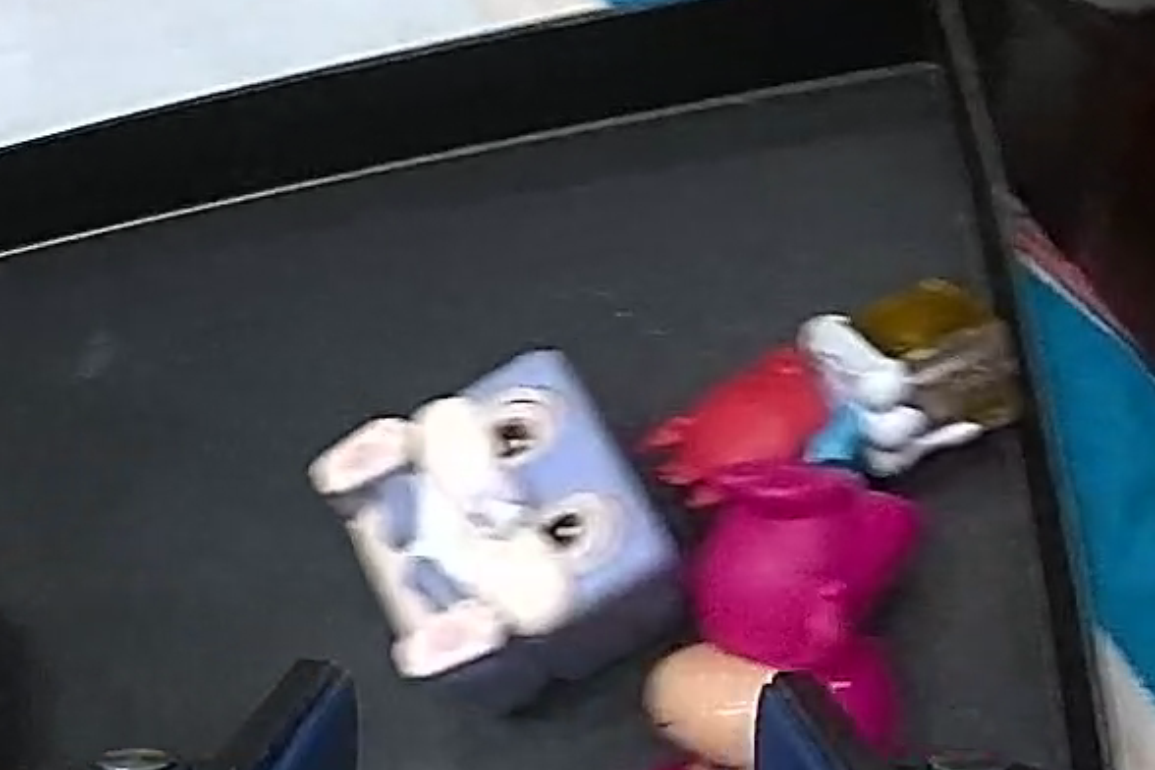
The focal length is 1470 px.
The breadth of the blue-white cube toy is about 0.05 m.
